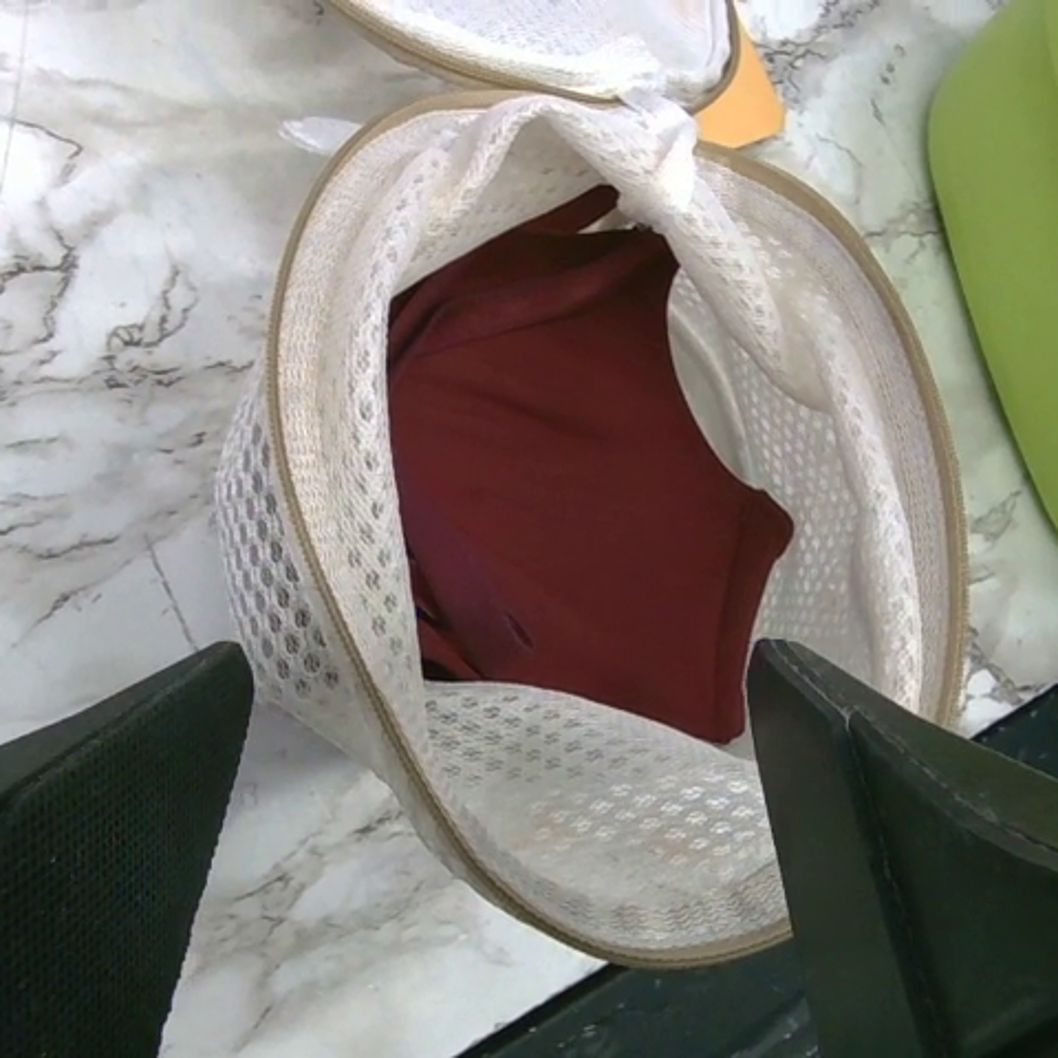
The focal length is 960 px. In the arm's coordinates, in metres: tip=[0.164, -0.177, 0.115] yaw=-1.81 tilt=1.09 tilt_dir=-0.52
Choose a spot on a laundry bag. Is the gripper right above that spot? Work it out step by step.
Laundry bag: at (591, 814)
Going straight down, the gripper lands at: (306, 668)
Offset right in the image ≈ 0.031 m
Offset up in the image ≈ -0.029 m
Image right, in the arm's axes = (cos(yaw), sin(yaw)) = (cos(-1.81), sin(-1.81)) = (-0.237, -0.972)
Image up, in the arm's axes = (-sin(yaw), cos(yaw)) = (0.972, -0.237)
Move = offset right × image right + offset up × image up = 0.031 × (-0.237, -0.972) + (-0.029) × (0.972, -0.237) = (-0.036, -0.023) m
Goal = tip + move = (0.164, -0.177) + (-0.036, -0.023) = (0.128, -0.200) m
Distance to move = √((-0.036)² + (-0.023)²) = 0.043 m
Lined up (within 0.02 m)? 0.043 ≥ 0.02, so no
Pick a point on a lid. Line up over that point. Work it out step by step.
Lid: at (585, 49)
Going straight down, the gripper lands at: (306, 668)
Offset right in the image ≈ 0.044 m
Offset up in the image ≈ 0.146 m
Image right, in the arm's axes = (cos(yaw), sin(yaw)) = (cos(-1.81), sin(-1.81)) = (-0.237, -0.972)
Image up, in the arm's axes = (-sin(yaw), cos(yaw)) = (0.972, -0.237)
Move = offset right × image right + offset up × image up = 0.044 × (-0.237, -0.972) + 0.146 × (0.972, -0.237) = (0.131, -0.077) m
Goal = tip + move = (0.164, -0.177) + (0.131, -0.077) = (0.295, -0.254) m
Distance to move = √(0.131² + (-0.077)²) = 0.152 m
Lined up already (within 0.02 m)? 0.152 ≥ 0.02, so no
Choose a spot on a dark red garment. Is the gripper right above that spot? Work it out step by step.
Dark red garment: at (596, 545)
Going straight down, the gripper lands at: (306, 668)
Offset right in the image ≈ 0.068 m
Offset up in the image ≈ 0.032 m
Image right, in the arm's axes = (cos(yaw), sin(yaw)) = (cos(-1.81), sin(-1.81)) = (-0.237, -0.972)
Image up, in the arm's axes = (-sin(yaw), cos(yaw)) = (0.972, -0.237)
Move = offset right × image right + offset up × image up = 0.068 × (-0.237, -0.972) + 0.032 × (0.972, -0.237) = (0.015, -0.074) m
Goal = tip + move = (0.164, -0.177) + (0.015, -0.074) = (0.179, -0.251) m
Distance to move = √(0.015² + (-0.074)²) = 0.076 m
Lined up (within 0.02 m)? 0.076 ≥ 0.02, so no
